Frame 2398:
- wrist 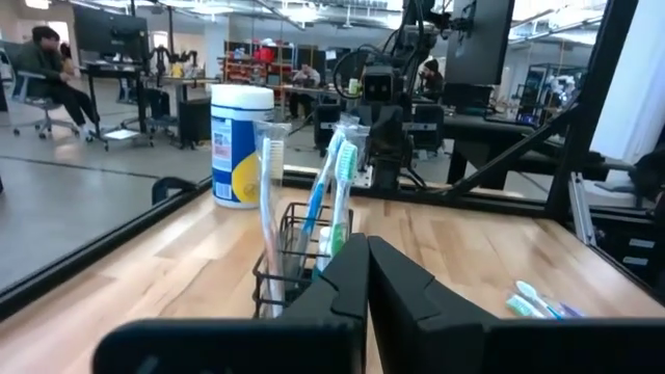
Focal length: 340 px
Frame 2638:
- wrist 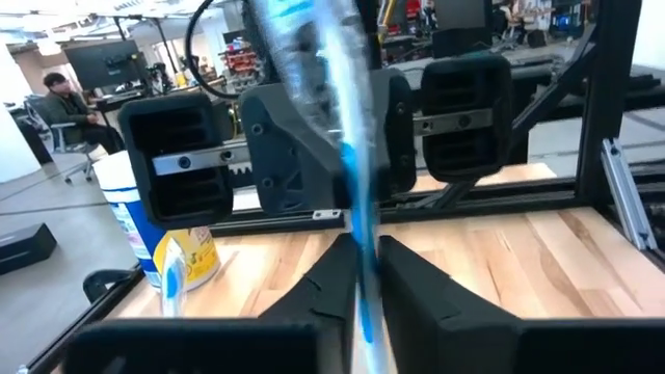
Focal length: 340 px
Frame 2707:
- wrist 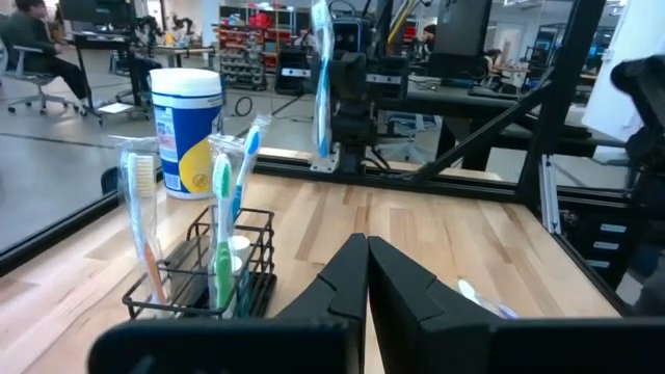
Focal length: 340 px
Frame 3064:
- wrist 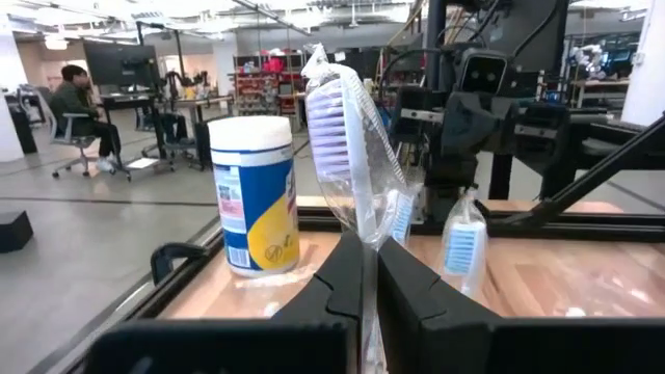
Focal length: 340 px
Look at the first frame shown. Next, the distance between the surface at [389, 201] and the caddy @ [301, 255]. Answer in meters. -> ~0.453 metres
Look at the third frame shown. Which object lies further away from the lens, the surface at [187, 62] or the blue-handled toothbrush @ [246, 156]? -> the surface at [187, 62]
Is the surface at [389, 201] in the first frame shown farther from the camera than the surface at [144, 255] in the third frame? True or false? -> true
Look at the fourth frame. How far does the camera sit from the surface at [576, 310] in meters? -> ~0.390 metres
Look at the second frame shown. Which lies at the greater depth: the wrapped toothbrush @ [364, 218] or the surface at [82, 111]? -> the surface at [82, 111]
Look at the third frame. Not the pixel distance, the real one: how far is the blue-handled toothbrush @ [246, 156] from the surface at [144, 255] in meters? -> ~0.106 metres
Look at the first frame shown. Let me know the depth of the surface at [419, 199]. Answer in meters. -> ~0.727 metres
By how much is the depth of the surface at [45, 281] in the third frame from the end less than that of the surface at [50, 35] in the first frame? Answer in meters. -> 1.214 metres
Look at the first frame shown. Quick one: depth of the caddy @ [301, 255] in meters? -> ~0.291 metres
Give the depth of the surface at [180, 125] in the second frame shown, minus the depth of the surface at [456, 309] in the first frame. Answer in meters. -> 0.100 metres
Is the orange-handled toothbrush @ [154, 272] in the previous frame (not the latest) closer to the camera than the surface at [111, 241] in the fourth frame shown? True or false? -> true
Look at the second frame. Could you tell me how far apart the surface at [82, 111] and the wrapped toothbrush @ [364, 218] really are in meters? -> ~4.741 metres
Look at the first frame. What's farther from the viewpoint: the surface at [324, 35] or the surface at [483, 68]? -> the surface at [324, 35]
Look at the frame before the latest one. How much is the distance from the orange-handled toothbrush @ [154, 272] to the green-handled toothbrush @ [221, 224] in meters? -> ~0.068 metres
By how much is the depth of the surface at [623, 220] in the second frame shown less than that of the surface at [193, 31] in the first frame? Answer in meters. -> 4.142 metres
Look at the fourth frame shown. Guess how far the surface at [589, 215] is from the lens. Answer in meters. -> ~0.582 metres
